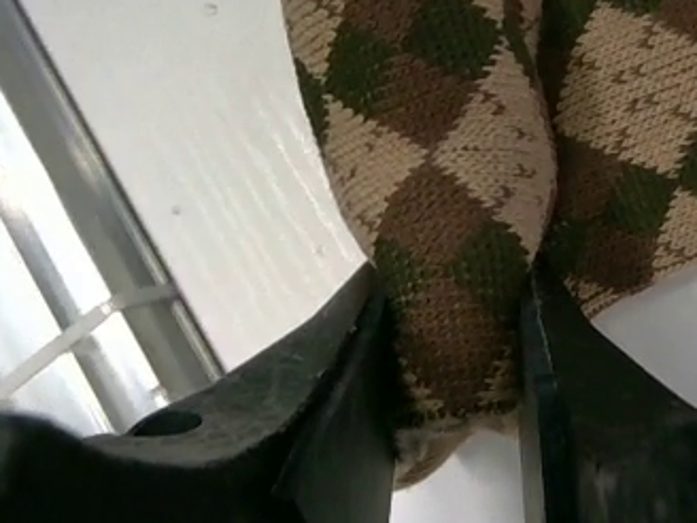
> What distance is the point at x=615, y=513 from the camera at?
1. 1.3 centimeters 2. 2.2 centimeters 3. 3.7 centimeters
3.
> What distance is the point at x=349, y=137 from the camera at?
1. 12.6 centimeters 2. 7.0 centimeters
1.
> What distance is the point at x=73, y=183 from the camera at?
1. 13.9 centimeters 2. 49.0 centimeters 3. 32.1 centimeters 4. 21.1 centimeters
4.
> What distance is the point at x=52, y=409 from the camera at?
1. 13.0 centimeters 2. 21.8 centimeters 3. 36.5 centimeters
2.
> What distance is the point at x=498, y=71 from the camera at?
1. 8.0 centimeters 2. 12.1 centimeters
2.
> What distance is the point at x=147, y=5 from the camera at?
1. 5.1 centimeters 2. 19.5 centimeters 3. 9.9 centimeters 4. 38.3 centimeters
2.
